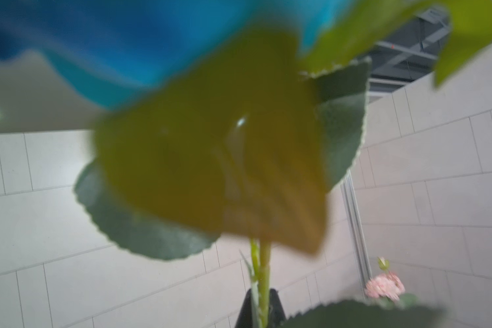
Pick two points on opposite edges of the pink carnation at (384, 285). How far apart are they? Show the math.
Physical size ≈ 9.1 cm
Endpoints: (367, 283), (404, 288)
Size in pixels = √((404 - 367)² + (288 - 283)²) = 37 px
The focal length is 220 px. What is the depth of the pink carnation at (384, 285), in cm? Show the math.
Distance = focal length · physical size / size in pixels = 220 · 9.1 / 37 = 54.1 cm
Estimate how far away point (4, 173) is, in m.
0.416
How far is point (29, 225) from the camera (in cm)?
42.3
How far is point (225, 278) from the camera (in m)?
0.577
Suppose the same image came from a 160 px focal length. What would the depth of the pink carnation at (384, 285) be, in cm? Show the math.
Distance = focal length · physical size / size in pixels = 160 · 9.1 / 37 = 39.4 cm
